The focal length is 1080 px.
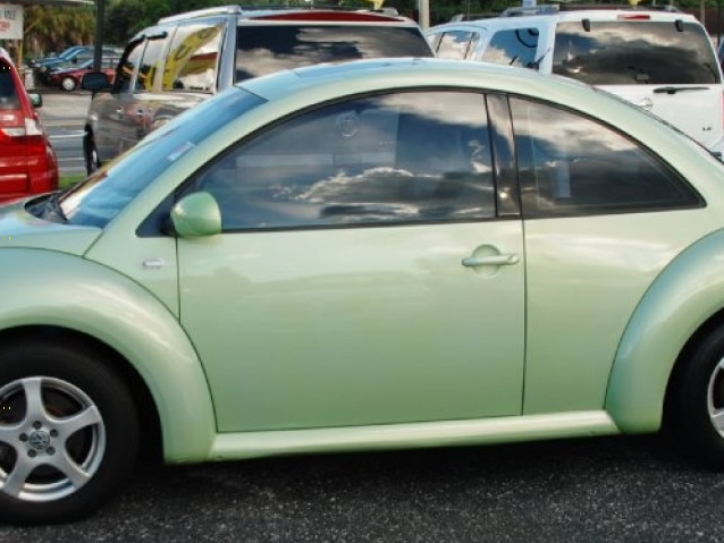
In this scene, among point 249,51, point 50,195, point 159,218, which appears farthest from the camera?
point 249,51

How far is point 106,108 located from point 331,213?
295 inches

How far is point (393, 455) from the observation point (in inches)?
175

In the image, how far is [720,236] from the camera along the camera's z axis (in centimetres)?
412

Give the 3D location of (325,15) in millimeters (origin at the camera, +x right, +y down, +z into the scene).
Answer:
(-281, -1951, 8255)

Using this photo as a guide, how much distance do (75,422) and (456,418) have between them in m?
1.35

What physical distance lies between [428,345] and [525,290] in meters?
0.41

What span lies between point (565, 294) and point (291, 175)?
108 centimetres

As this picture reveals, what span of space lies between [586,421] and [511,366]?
38 cm

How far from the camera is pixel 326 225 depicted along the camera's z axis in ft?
12.6

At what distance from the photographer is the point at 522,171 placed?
158 inches

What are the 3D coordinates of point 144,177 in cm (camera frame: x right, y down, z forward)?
(-80, -35, 401)

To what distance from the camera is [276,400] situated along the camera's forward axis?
379 cm

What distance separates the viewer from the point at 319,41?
8105 millimetres

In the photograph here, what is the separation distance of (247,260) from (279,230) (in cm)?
16

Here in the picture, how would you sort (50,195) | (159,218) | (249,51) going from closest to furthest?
(159,218)
(50,195)
(249,51)

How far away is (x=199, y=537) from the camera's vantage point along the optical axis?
3693 mm

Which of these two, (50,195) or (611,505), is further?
(50,195)

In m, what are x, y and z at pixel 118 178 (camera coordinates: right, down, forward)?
(-0.95, -0.36, 4.23)

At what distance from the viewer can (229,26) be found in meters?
8.05

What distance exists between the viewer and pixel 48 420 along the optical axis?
12.0 ft

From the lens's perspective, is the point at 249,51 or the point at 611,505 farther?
the point at 249,51
